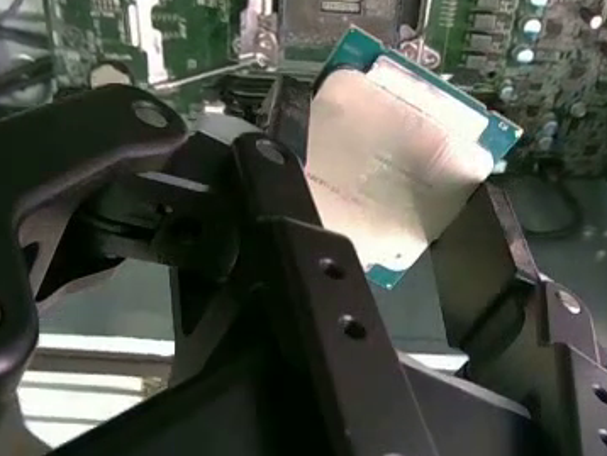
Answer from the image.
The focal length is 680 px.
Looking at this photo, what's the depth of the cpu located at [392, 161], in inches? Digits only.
6
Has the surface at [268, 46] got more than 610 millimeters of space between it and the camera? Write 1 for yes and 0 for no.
0
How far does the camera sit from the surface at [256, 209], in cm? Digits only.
10
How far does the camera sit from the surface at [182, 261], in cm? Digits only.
11
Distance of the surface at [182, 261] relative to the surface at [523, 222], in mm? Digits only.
259
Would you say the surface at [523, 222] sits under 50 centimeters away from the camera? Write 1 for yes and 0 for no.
1
